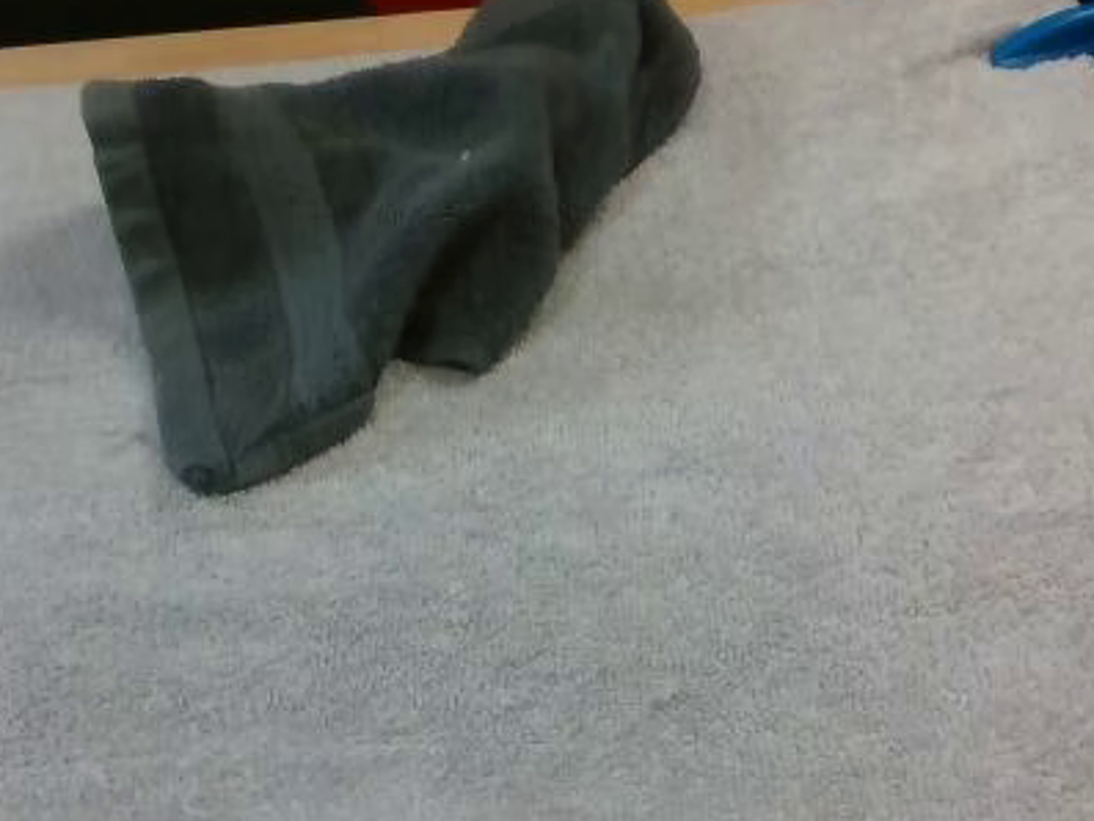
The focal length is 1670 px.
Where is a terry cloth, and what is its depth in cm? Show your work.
Pixel: (315, 235)
Opposite edges: (136, 294), (634, 164)
Size in the image = sqrt((634 - 136)^2 + (294 - 164)^2) = 515 px
Actual size ≈ 17.6 cm
Distance = focal length * actual size / size in the image = 1670 * 17.6 / 515 = 57.1 cm
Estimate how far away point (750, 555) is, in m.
0.46
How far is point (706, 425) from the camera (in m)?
0.49
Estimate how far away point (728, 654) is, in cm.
43.1
